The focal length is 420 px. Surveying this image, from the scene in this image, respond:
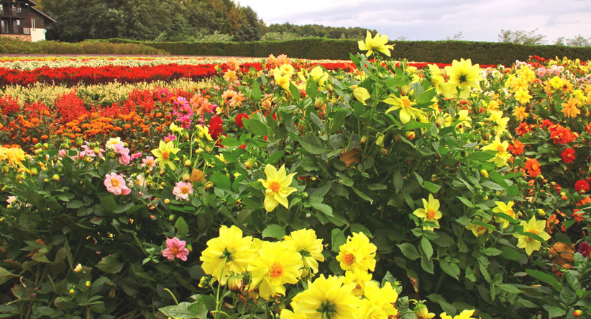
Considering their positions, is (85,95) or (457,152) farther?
(85,95)

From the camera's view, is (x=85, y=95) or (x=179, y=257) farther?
(x=85, y=95)

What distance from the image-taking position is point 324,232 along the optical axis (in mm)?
1416

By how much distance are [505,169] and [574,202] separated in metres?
0.48

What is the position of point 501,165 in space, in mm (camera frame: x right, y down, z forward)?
(819, 23, 1664)

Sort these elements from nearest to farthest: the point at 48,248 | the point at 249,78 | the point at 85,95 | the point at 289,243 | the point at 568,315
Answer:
the point at 289,243 < the point at 568,315 < the point at 48,248 < the point at 249,78 < the point at 85,95

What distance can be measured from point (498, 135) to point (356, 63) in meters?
0.79

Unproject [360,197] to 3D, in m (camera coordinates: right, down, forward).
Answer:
(0.23, 0.13, 1.47)

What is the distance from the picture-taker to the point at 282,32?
1973 inches

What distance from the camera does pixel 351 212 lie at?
143 cm

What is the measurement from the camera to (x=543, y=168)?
8.67ft

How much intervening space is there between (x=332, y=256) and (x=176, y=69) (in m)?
8.38

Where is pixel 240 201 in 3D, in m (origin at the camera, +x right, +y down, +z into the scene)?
(-0.20, 0.15, 1.56)

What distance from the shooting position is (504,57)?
18633 mm

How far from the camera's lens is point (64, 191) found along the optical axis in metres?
1.63

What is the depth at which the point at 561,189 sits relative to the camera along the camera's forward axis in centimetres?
238

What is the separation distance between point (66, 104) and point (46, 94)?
1.52 metres

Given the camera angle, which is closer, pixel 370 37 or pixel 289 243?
pixel 289 243

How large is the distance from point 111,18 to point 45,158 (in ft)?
132

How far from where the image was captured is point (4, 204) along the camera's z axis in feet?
6.16

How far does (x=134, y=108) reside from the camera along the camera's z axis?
4.68 metres

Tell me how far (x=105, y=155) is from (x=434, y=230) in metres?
1.36

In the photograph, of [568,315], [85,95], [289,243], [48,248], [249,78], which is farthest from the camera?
[85,95]
